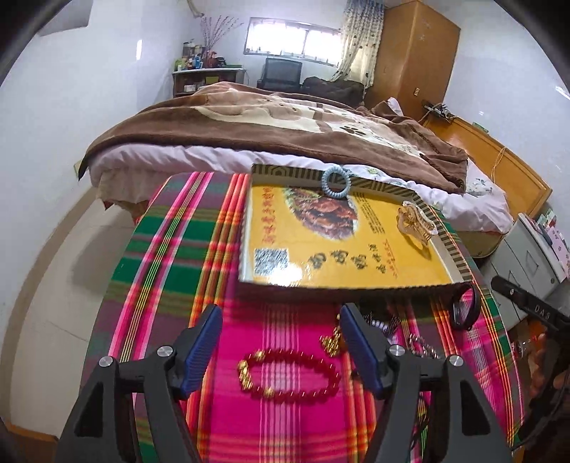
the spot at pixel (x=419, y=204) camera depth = 14.3 inches
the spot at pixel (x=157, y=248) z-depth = 9.2 inches
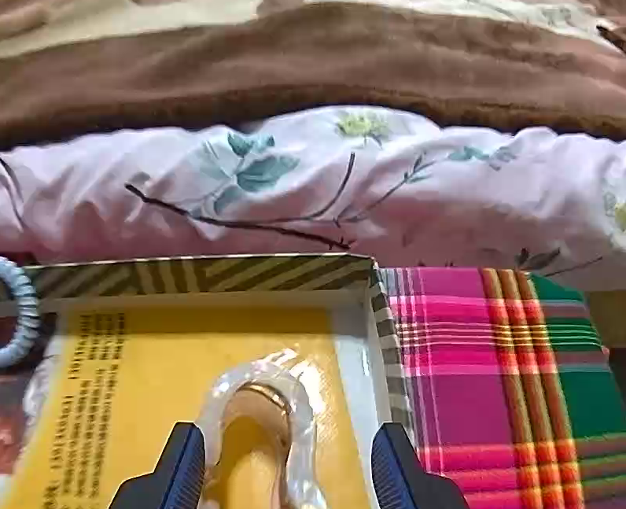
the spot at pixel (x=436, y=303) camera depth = 9.0 inches
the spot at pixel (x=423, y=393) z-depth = 7.7 inches
